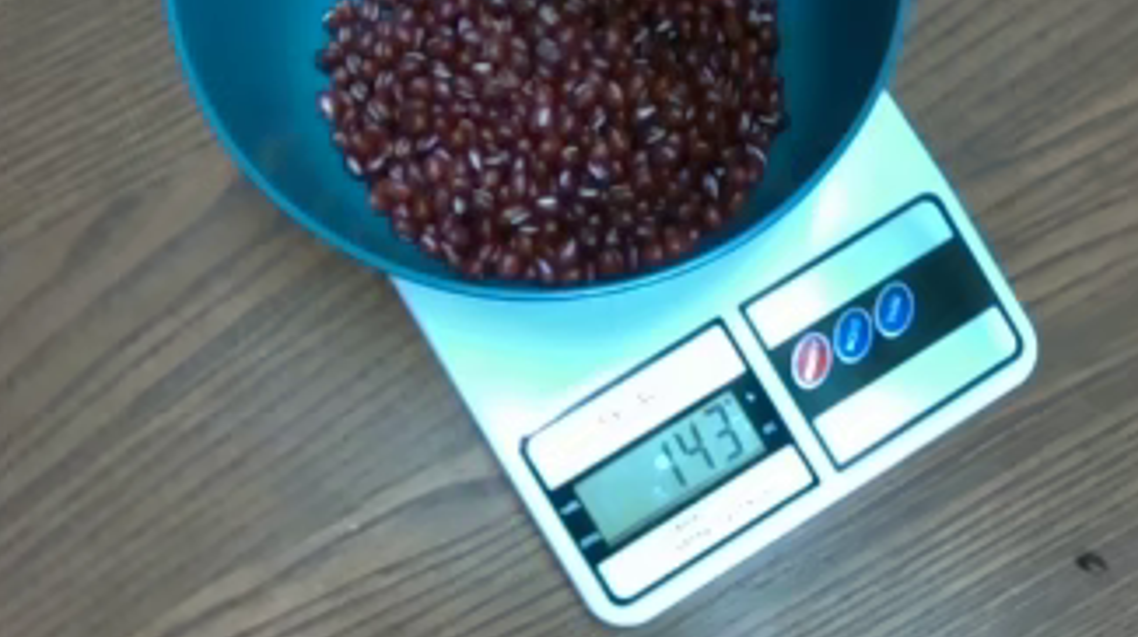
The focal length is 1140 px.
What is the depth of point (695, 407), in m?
0.322
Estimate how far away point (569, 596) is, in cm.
33.1
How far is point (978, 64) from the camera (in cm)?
36.4
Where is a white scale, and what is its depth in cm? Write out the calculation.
Position in the image: (698, 404)
Edges: (505, 464), (954, 198)
Span in pixels = √((954 − 505)² + (464 − 198)²) = 522 px
Real span ≈ 15.0 cm
Distance from the camera = focal length × real span ÷ span in pixels = 1140 × 15.0 ÷ 522 = 32.8 cm
